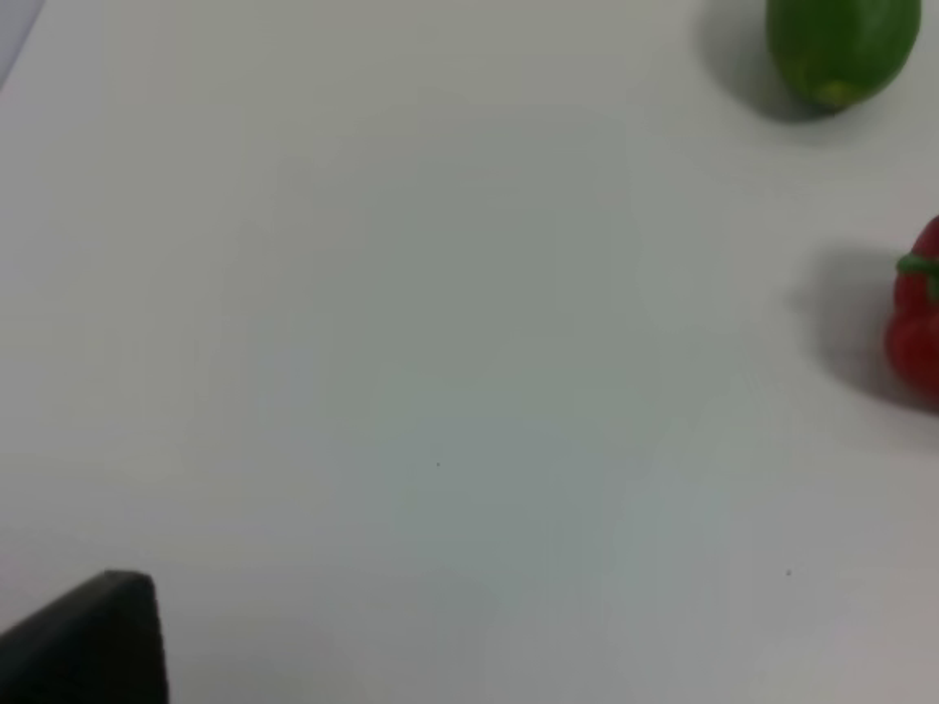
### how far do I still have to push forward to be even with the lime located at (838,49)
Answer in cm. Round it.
35 cm.

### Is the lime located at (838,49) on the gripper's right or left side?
Right.

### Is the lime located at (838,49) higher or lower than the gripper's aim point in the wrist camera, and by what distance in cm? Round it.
Up by 5 cm.

